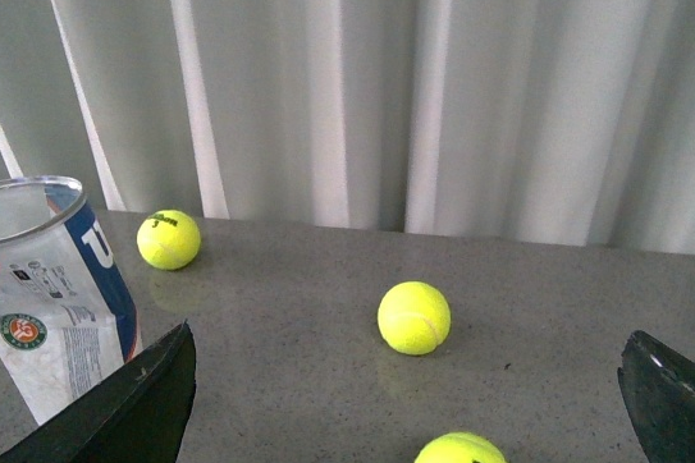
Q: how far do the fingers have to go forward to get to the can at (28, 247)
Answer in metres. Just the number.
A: 0.139
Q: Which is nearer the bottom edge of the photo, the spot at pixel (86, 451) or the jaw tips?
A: the spot at pixel (86, 451)
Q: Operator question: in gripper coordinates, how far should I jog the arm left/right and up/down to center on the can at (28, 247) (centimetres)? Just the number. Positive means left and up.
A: (17.4, -6.6)
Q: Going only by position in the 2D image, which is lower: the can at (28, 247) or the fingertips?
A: the fingertips
